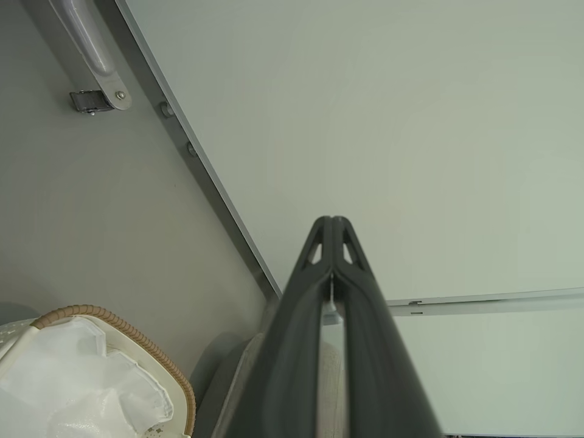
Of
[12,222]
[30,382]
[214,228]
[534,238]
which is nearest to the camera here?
[30,382]

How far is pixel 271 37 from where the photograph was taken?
1.661 ft

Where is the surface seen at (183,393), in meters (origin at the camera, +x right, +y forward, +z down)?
(-0.165, 0.475, 0.269)

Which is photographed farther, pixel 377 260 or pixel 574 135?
pixel 377 260

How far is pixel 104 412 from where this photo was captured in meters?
0.447

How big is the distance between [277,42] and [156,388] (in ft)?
1.960

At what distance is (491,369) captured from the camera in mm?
962

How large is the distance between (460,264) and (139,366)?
71.3 centimetres

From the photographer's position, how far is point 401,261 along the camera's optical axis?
758mm

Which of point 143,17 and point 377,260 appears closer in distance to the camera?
point 143,17

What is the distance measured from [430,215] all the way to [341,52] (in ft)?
1.306

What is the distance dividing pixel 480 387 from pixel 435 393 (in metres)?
0.169

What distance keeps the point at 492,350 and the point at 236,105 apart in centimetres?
105.3

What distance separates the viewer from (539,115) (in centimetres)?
46.0

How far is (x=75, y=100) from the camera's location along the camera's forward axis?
18.80 inches

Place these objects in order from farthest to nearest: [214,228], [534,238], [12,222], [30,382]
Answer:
1. [214,228]
2. [534,238]
3. [12,222]
4. [30,382]

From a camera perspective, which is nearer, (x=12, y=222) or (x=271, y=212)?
(x=12, y=222)

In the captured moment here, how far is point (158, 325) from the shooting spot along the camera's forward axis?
62.5 cm

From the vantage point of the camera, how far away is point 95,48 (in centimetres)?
46.7

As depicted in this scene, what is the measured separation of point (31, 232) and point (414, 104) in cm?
64.3

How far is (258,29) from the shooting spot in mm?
504

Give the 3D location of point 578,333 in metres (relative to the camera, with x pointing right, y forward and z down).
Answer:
(0.840, 0.762, 0.339)

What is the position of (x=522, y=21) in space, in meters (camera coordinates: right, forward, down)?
(0.350, 0.389, -0.301)
